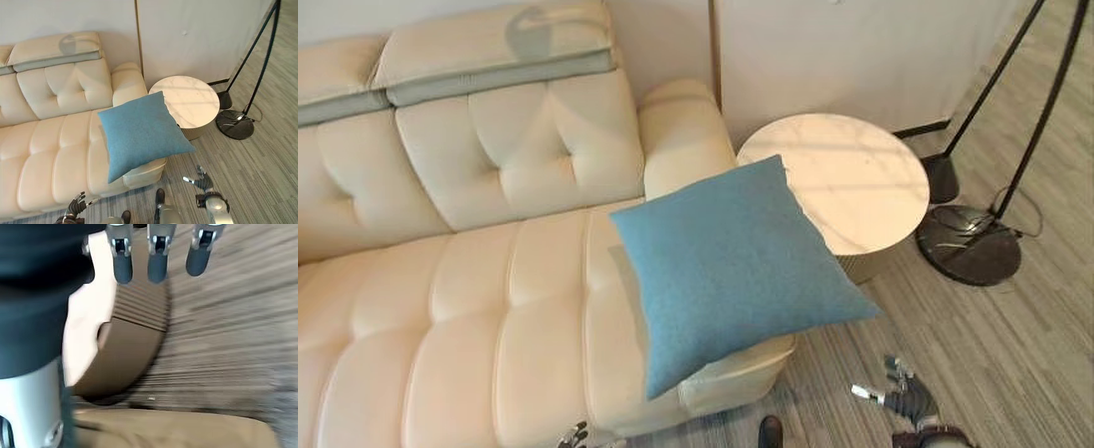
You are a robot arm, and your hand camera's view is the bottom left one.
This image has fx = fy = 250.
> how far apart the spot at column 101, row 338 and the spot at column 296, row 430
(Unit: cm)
About 45.6 cm apart.
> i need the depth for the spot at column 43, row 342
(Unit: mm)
Estimated at 67 mm.
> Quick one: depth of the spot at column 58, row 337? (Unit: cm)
Roughly 8.1 cm.
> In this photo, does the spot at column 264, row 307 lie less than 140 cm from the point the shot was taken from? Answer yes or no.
yes
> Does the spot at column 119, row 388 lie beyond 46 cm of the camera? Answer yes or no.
yes
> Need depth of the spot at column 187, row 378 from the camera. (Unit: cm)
70.4 cm or so.
